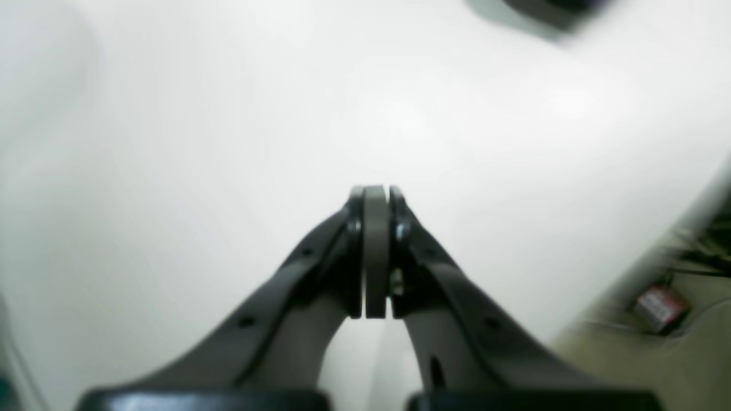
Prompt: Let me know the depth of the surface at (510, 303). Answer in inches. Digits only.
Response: 7

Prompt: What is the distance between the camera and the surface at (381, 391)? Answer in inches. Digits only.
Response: 8

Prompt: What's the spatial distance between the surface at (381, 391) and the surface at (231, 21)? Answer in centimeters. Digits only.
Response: 30

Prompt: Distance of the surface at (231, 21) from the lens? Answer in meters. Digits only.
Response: 0.25

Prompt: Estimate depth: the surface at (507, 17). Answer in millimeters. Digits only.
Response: 202

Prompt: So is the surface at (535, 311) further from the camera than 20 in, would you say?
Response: No

